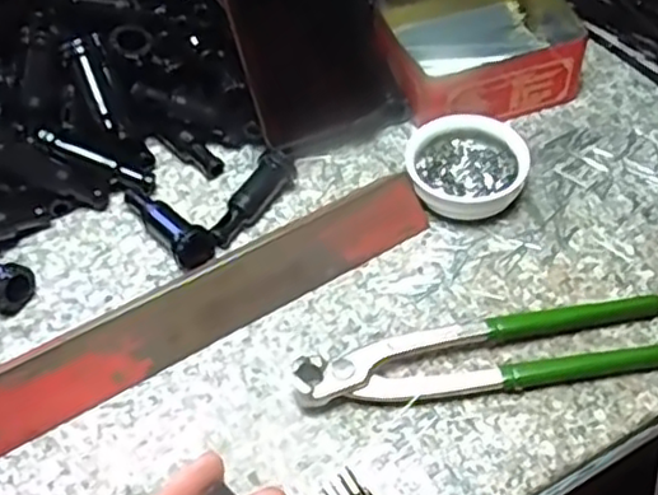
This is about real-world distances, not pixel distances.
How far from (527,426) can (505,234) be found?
127mm

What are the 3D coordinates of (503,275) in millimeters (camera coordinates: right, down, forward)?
(99, 16, 442)

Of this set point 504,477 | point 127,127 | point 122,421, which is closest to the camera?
point 504,477

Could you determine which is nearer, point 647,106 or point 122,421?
point 122,421

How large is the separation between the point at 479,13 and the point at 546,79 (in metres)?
0.099

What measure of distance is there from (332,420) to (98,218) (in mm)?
199

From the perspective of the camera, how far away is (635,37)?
0.574m

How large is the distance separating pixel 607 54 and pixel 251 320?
330mm

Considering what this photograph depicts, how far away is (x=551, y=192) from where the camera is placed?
48.1cm

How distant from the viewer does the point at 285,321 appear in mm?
431

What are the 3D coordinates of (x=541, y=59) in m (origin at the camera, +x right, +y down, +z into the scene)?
(0.137, -0.121, 0.505)

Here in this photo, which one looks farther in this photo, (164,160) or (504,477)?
(164,160)

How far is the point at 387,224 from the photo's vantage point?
45.9cm

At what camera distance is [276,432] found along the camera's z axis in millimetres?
387

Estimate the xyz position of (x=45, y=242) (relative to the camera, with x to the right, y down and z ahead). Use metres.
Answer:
(-0.162, -0.002, 0.481)

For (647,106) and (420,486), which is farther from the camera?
(647,106)

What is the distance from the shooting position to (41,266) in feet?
1.539

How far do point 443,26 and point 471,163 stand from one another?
130mm

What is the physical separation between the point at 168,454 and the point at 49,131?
0.211 m

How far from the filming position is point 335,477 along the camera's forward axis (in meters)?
0.369

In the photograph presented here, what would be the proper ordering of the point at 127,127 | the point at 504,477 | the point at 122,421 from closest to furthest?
1. the point at 504,477
2. the point at 122,421
3. the point at 127,127

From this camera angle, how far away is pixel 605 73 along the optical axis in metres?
0.554

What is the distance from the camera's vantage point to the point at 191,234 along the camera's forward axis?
1.465 feet
